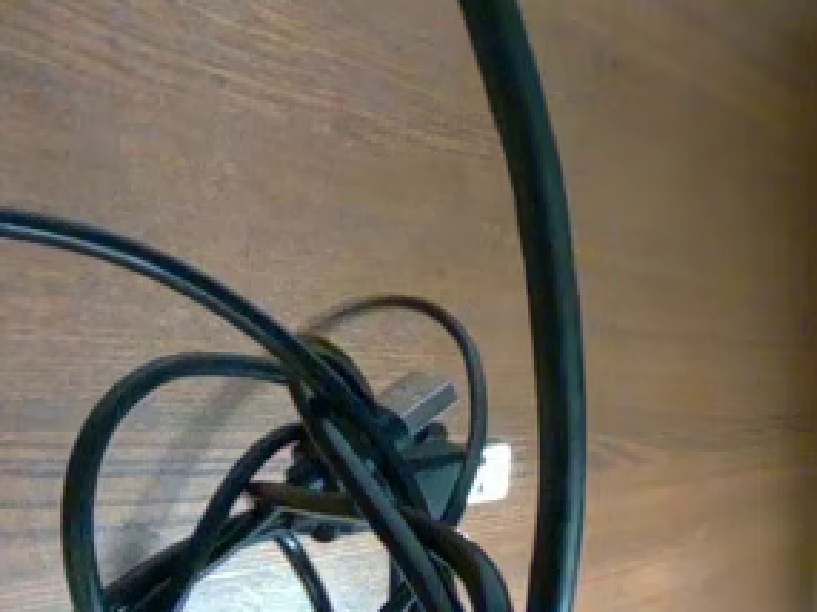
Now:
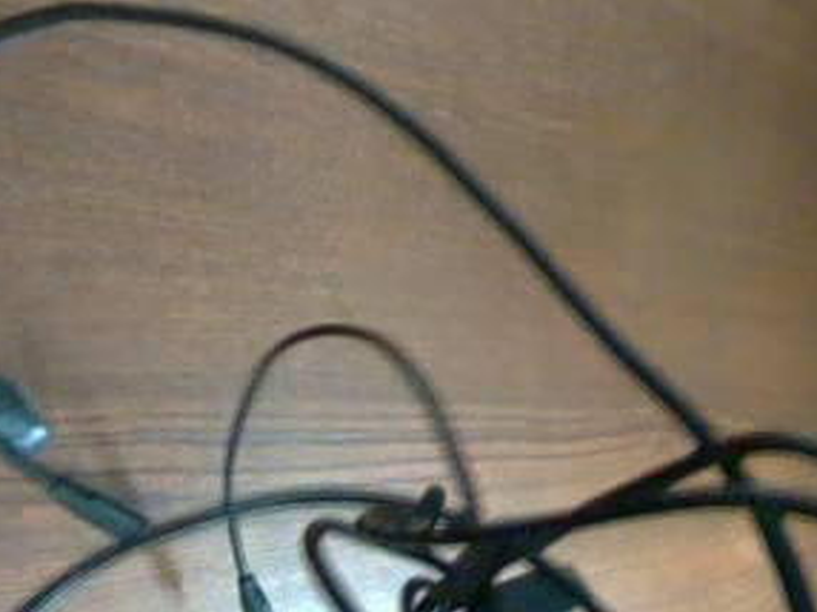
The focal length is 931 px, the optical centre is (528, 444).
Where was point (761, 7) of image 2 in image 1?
[669, 28]
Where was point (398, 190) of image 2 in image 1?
[271, 206]
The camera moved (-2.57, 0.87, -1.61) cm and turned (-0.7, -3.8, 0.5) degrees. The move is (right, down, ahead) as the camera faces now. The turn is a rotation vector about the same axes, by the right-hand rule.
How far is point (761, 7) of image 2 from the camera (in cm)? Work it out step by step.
Match in image 1: (669, 28)
Lens distortion: small
Without the rotation = (669, 28) rotated by (0.7, 3.8, -0.5) degrees = (730, 8)
Disparity in x = 730 - 761 = -31 px
Pixels from centre = 730 - 528 = 202 px
Depth = (focal length * move right - pixels from centre * move ahead) / disparity = (931 * (-2.57) - 202 * (-1.61)) / (-31) = (-2392.67 - (-325.22)) / (-31) = -2067.45 / (-31) = 66.7 cm
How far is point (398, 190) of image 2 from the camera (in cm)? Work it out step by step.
Match in image 1: (271, 206)
Lens distortion: small
Without the rotation = (271, 206) rotated by (0.7, 3.8, -0.5) degrees = (334, 200)
Disparity in x = 334 - 398 = -64 px
Pixels from centre = 334 - 528 = -194 px
Depth = (focal length * move right - pixels from centre * move ahead) / disparity = (931 * (-2.57) - (-194) * (-1.61)) / (-64) = (-2392.67 - 312.34) / (-64) = -2705.01 / (-64) = 42.3 cm
